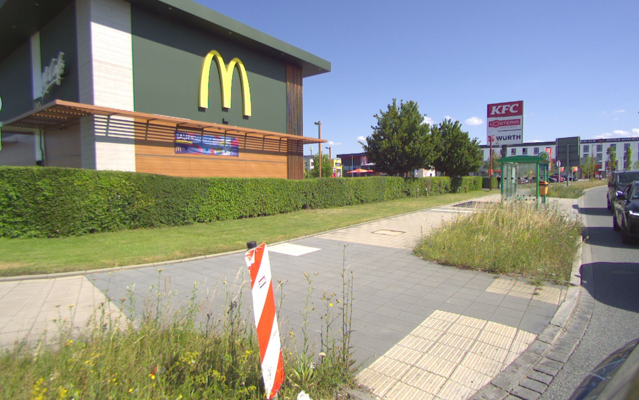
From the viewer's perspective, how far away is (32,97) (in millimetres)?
18893

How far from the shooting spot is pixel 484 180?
4017cm

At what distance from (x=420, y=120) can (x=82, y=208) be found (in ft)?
66.8

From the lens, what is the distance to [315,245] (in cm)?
842

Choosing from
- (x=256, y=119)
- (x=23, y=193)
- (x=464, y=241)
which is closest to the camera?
(x=464, y=241)

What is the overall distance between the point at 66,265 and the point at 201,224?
17.8 feet

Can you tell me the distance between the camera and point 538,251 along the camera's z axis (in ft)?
23.1

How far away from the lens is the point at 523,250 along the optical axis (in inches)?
268

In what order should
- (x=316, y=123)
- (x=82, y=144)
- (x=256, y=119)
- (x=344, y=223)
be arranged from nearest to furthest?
(x=344, y=223) → (x=82, y=144) → (x=256, y=119) → (x=316, y=123)

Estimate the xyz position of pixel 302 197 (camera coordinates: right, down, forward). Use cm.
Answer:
(-72, -9, 1551)

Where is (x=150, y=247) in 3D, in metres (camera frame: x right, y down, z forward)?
(-3.57, 0.96, 7.56)

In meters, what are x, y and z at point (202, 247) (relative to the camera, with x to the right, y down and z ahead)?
(-2.49, 0.98, 7.64)

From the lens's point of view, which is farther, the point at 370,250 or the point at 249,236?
the point at 249,236

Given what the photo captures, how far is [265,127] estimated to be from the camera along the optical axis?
71.6 feet

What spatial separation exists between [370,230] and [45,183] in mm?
8499

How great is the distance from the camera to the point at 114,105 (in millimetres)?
14835

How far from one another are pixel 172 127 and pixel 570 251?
52.5 ft

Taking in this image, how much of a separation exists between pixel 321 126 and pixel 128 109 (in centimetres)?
1537

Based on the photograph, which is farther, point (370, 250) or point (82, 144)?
point (82, 144)

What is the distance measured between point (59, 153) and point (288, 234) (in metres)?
13.8

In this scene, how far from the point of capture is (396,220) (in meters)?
12.9

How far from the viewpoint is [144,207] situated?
404 inches
